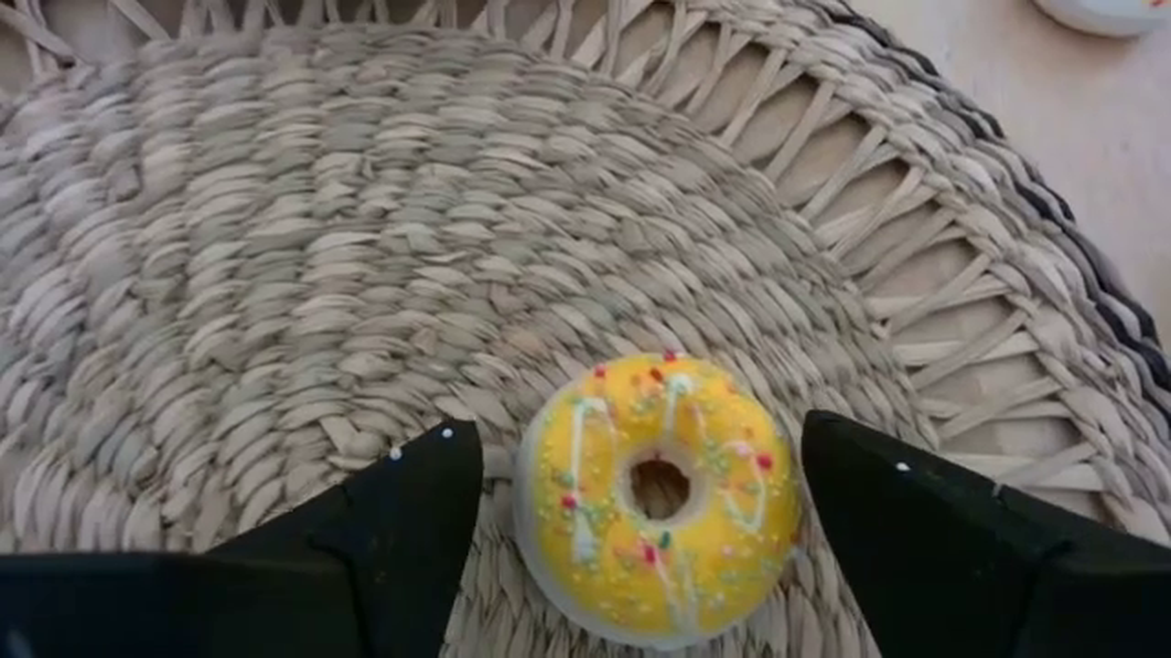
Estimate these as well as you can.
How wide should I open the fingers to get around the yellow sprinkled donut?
4.5 cm
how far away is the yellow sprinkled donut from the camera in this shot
8.7 cm
